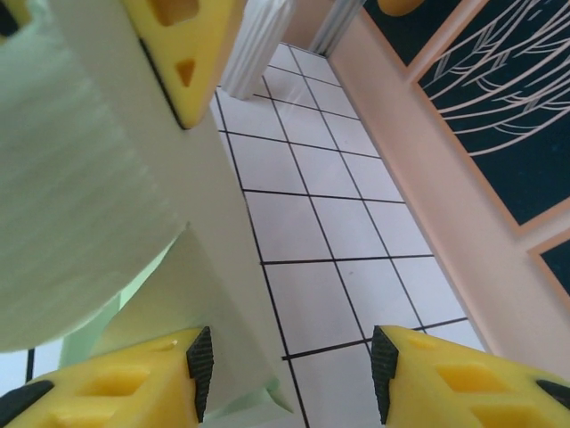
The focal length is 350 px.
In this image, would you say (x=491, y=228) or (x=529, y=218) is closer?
(x=529, y=218)

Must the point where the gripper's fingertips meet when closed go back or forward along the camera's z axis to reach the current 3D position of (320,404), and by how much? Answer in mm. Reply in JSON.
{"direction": "forward", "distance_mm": 226}

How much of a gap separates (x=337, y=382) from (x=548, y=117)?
426mm

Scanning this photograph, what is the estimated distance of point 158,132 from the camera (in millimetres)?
68

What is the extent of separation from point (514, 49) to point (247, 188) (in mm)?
424

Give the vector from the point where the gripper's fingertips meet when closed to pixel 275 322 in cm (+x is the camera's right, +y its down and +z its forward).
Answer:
(-1.1, 6.8, 25.3)

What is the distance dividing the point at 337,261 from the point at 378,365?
348mm

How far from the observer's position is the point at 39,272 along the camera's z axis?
5.6 centimetres

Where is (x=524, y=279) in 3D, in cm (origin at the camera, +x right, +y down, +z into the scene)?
(32.0, 8.2, 46.5)

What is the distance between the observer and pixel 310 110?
61.7cm

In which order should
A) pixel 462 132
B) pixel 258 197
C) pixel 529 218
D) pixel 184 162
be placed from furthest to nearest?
pixel 462 132 > pixel 529 218 > pixel 258 197 > pixel 184 162

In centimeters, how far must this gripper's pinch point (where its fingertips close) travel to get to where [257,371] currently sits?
2.6

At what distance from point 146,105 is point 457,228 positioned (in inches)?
22.30

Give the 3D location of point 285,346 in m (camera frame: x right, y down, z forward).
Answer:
(0.001, 0.123, 0.336)

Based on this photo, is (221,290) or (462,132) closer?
(221,290)

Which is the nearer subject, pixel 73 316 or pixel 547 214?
pixel 73 316

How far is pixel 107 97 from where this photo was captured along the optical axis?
0.048 metres

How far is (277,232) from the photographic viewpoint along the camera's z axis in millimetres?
415

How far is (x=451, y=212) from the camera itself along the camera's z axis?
1.827ft

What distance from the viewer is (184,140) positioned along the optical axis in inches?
3.53

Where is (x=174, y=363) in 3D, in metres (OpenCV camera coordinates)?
(-0.022, 0.029, 0.071)

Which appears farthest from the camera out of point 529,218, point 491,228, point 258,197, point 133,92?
point 491,228

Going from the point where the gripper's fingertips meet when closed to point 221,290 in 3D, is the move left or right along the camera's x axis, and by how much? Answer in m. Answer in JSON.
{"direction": "left", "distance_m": 0.018}

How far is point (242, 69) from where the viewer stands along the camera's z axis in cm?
49.8

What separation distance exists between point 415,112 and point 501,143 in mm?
168

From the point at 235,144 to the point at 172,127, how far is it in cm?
40.1

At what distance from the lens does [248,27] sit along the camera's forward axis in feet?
1.495
